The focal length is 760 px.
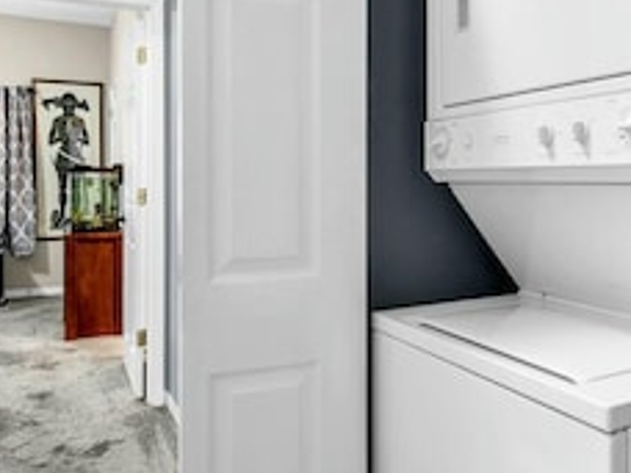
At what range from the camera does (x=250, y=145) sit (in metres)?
1.65

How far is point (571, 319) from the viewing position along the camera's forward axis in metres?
1.68

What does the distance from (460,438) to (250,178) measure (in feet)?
2.26

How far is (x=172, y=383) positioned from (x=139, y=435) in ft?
1.07

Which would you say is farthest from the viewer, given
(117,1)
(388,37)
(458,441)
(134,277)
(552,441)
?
(134,277)

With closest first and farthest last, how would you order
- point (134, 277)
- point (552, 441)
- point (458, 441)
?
point (552, 441) → point (458, 441) → point (134, 277)

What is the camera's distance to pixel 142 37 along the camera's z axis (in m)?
4.19

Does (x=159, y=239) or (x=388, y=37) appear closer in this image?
(x=388, y=37)

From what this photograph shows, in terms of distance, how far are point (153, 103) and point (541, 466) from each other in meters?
3.20

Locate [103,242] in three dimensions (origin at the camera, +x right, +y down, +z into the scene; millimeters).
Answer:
(-1541, 26, 5980)

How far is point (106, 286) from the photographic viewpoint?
5.97 m

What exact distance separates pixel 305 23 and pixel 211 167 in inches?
15.1

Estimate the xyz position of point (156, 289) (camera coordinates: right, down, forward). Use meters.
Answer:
(-0.79, 0.26, 4.07)

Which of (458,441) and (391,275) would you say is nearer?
(458,441)

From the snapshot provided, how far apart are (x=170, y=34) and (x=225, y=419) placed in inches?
107

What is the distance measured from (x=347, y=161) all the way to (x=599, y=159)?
0.61 meters

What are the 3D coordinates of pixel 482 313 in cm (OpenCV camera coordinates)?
(40, 18, 178)

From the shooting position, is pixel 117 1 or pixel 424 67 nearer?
pixel 424 67

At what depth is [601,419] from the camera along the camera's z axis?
3.50 ft

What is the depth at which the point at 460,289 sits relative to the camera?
6.62ft

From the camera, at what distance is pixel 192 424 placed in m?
1.64

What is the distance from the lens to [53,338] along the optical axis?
590 centimetres

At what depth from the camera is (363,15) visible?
171cm
